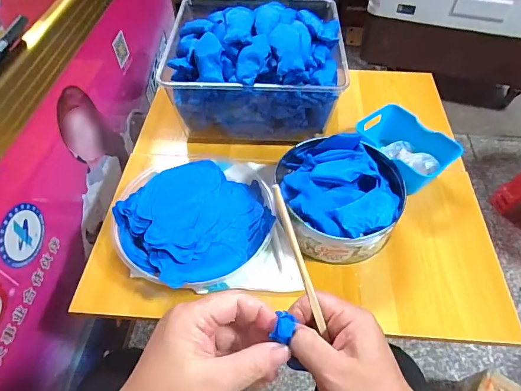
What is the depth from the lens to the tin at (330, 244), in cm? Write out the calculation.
Opposite edges: (276, 183), (404, 183)
True size across the view ~ 19.4 cm
Apparent size = 404 - 276 = 128 px
Focal length ~ 370 px
Depth = focal length * true size / apparent size = 370 * 19.4 / 128 = 56.1 cm
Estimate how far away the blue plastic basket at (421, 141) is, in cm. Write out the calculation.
Opposite edges: (382, 107), (438, 175)
True size across the view ~ 15.2 cm
Apparent size = sqrt((438 - 382)**2 + (175 - 107)**2) = 88 px
Depth = focal length * true size / apparent size = 370 * 15.2 / 88 = 63.9 cm
